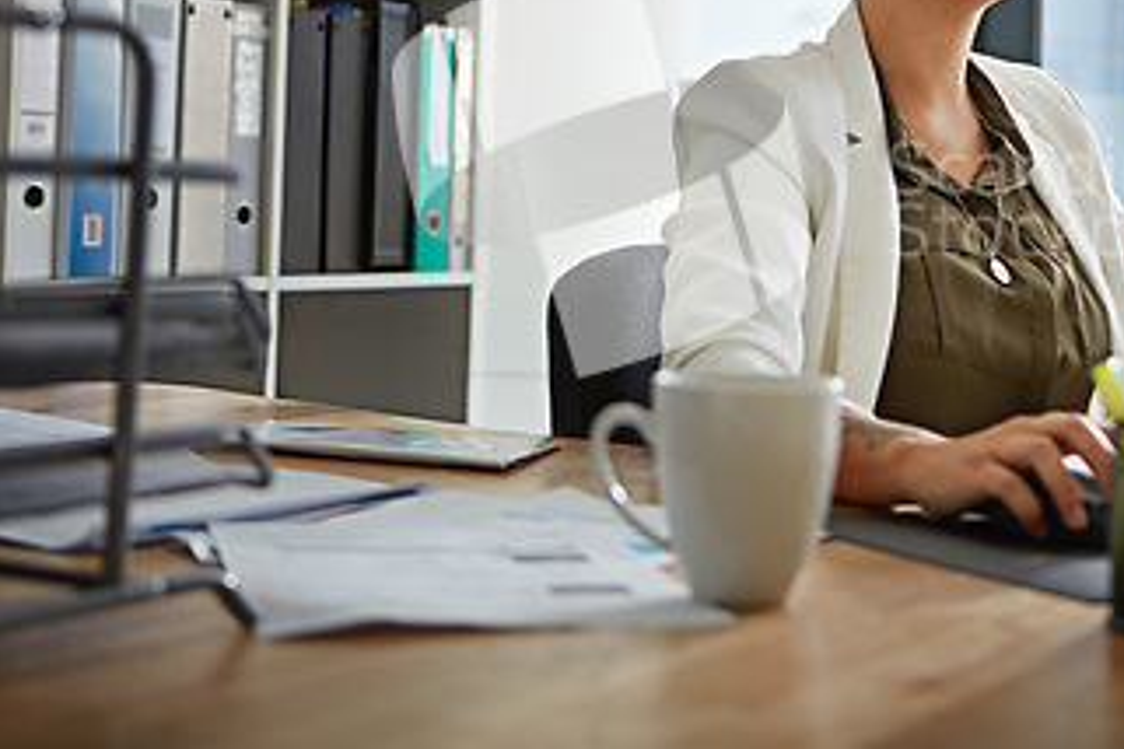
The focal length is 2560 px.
**What depth would a depth sensor at the camera report for the folder on shelf at (33,134)? A rough figure will do.**
Approx. 2.5m

**What depth would a depth sensor at the camera report for the white ceramic mug? A rough figure will do.**
Approx. 1.2m

**What depth would a depth sensor at the camera report for the desk mat? A rough figure will do.**
Approx. 1.4m

